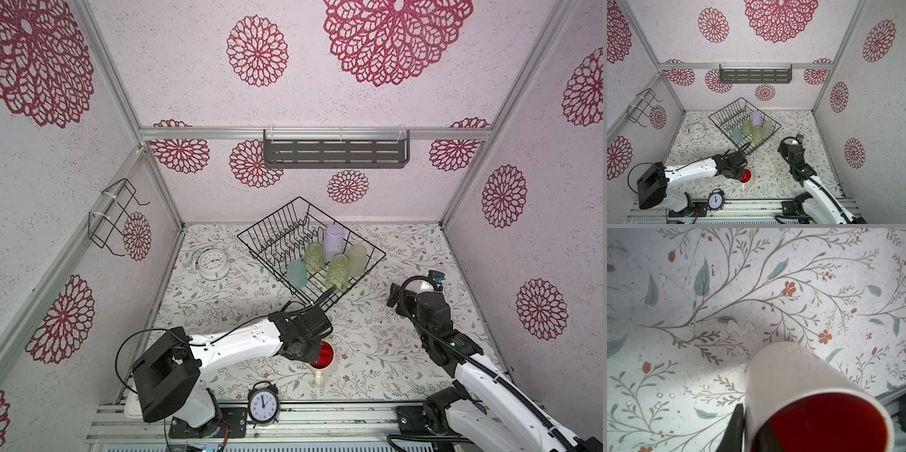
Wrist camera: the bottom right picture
Checking point (713, 408) against point (633, 286), the farther from the camera turns out to be point (713, 408).
Seen from the camera, point (713, 313) lies at a depth of 12.4 cm.
Point (733, 349) sits 13.7 cm from the camera.
Measured from the camera, point (843, 343) is 17.1 cm away.
The depth of point (662, 275) is 10.7 cm.
